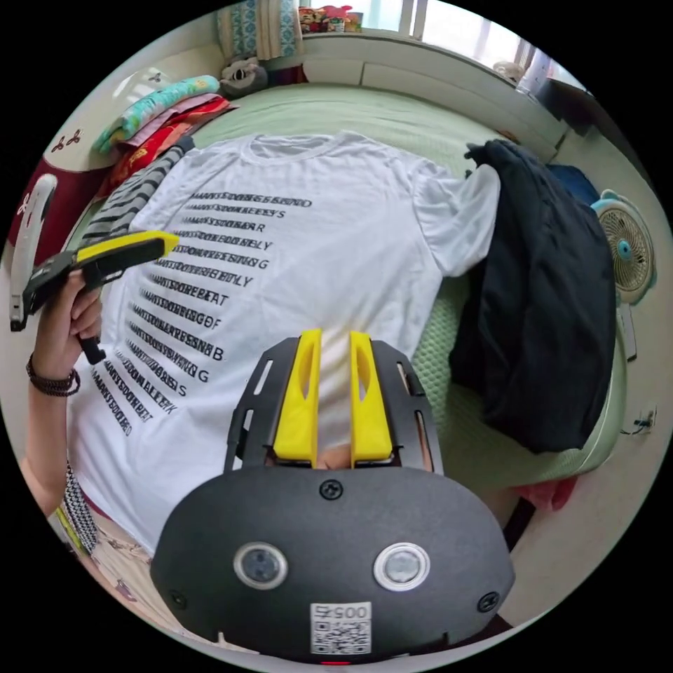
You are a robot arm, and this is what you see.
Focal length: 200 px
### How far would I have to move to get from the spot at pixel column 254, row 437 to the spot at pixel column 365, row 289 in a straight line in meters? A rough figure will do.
About 0.16 metres apart.

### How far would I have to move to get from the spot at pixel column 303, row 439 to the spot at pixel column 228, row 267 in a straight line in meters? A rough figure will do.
About 0.20 metres apart.

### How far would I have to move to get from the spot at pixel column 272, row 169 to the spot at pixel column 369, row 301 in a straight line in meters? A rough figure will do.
About 0.27 metres apart.

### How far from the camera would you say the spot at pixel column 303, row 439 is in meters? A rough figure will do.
0.06 metres or so.

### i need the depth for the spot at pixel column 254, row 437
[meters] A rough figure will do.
The spot at pixel column 254, row 437 sits about 0.06 metres away.

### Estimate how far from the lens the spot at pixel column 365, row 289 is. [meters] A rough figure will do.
It's about 0.18 metres away.

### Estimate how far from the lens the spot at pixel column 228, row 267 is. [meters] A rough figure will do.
Depth: 0.19 metres.

